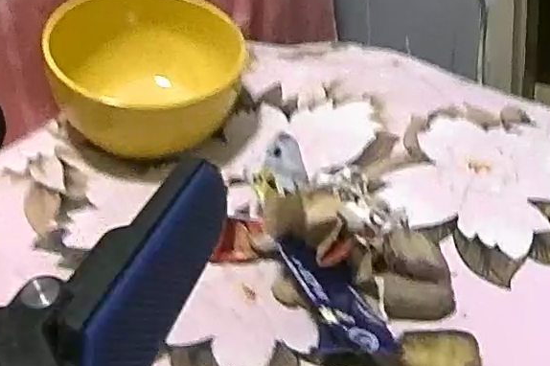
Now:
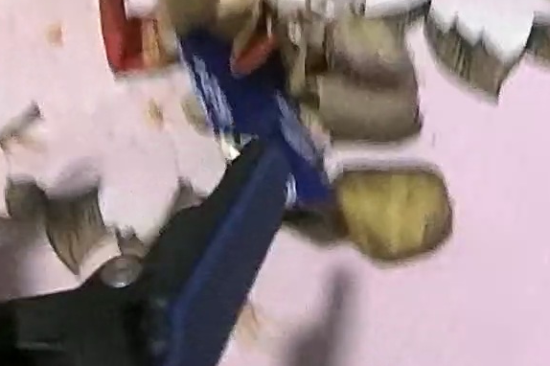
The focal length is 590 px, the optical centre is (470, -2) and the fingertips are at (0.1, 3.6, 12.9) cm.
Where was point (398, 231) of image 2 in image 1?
out of view
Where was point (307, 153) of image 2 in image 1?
[377, 322]
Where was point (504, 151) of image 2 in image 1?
[516, 322]
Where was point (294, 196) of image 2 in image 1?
[368, 348]
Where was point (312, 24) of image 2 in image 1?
[375, 235]
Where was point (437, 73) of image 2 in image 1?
[465, 268]
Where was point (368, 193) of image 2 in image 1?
[422, 348]
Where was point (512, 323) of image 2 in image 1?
out of view
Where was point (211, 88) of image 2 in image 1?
[307, 277]
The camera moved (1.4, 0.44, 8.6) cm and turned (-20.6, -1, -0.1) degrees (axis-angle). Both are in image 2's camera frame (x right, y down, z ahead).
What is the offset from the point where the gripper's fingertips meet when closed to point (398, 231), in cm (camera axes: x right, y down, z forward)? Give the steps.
Match in image 1: out of view, so can't triangulate
Depth ~ 15.4 cm
Right of the camera ~ -2.0 cm
Down from the camera ~ 6.5 cm
From the fingertips = (right, down, depth) - fingertips = (-2.0, 6.5, 15.4) - (0.1, 3.6, 12.9) = (-2.1, 2.9, 2.5) cm
Between the fingers? no
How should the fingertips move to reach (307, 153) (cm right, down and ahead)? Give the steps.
Match in image 1: (377, 322)
Lens distortion: large, but it has little effect on this depth
With the camera's turn undone = (377, 322) rotated by (20.6, 1, 0.1) degrees = (397, 82)
Shift in x = 397 - 307 = 90 px
Pixels from centre = 397 - 470 = -73 px
Depth = (focal length * move right - pixels from centre * move ahead) / shift = (590 * 1.4 - (-73) * 8.6) / 90 = (826 - (-627.8)) / 90 = 1453.8 / 90 = 16.2 cm
Right of the camera ~ -4.7 cm
Down from the camera ~ 4.5 cm
From the fingertips = (right, down, depth) - fingertips = (-4.7, 4.5, 16.2) - (0.1, 3.6, 12.9) = (-4.8, 0.9, 3.3) cm
Between the fingers? no
